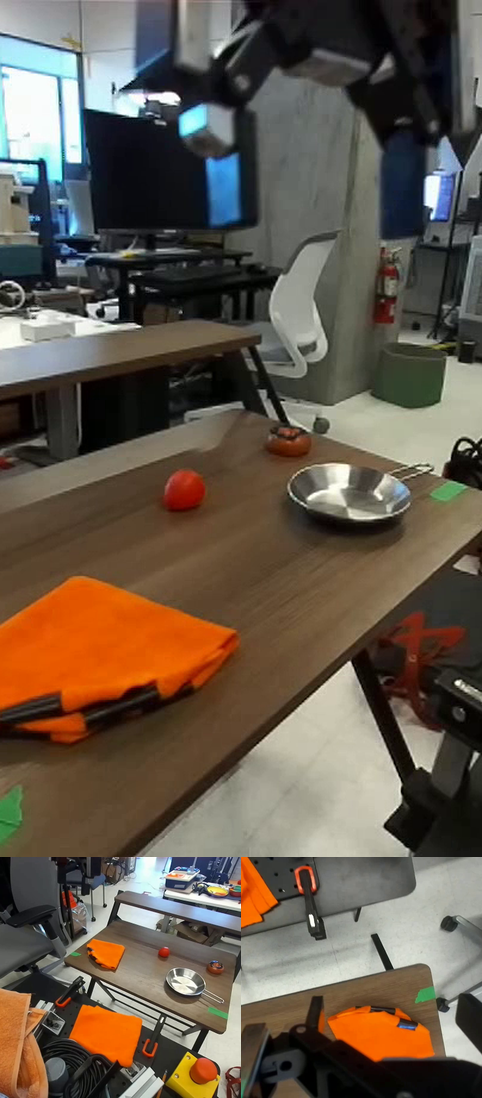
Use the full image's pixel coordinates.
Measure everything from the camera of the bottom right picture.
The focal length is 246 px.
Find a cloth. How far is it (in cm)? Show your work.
Location: (380, 1031)
Edge pixels: (334, 1036), (428, 1029)
Size in pixels = √((428 − 334)² + (1036 − 1029)²) = 94 px
Real size ≈ 18.4 cm
Depth = focal length × real size / size in pixels = 246 × 18.4 / 94 = 48.2 cm
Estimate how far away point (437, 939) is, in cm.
120.9
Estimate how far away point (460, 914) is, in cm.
119.3
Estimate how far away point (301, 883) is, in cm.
39.2
